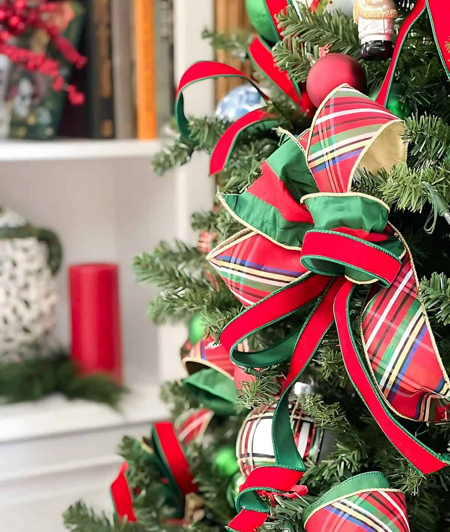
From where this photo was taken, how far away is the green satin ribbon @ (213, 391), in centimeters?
approx. 102.6 centimeters
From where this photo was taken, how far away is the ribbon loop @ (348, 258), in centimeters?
approx. 77.9 centimeters
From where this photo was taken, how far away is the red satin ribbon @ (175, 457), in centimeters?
approx. 109.8 centimeters
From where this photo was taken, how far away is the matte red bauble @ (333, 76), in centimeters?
approx. 85.8 centimeters
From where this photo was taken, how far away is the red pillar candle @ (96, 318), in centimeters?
approx. 154.5 centimeters
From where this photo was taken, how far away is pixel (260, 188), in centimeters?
approx. 86.4 centimeters
